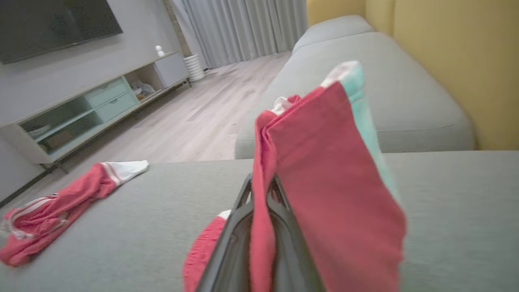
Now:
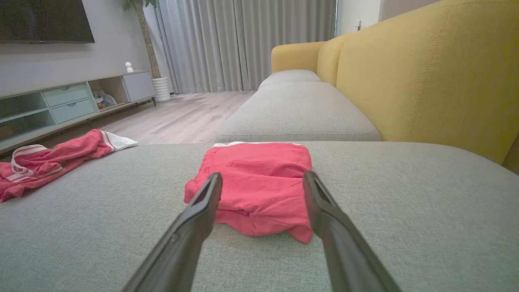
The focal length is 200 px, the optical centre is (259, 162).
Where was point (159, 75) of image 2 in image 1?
[189, 53]
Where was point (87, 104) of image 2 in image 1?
[127, 98]
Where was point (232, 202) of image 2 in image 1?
out of view
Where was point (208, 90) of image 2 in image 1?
[241, 59]
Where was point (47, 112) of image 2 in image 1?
[94, 112]
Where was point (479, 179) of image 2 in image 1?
out of view
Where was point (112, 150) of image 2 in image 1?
[118, 184]
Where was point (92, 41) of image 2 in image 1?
[120, 32]
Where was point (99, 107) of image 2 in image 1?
[139, 98]
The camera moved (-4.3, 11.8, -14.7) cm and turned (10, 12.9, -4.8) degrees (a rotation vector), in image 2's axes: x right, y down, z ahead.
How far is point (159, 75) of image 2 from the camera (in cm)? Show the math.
In image 1: (189, 53)
Lens distortion: small
With the camera's turn undone = (189, 53) rotated by (-10, -12.9, 4.8) degrees = (150, 79)
Parallax in x = 150 − 159 = -9 px, too small to triangulate
Depth ≈ 311.7 cm
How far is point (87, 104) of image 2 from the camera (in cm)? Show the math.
In image 1: (127, 98)
Lens distortion: too large to triangulate
Depth ≈ 193.5 cm
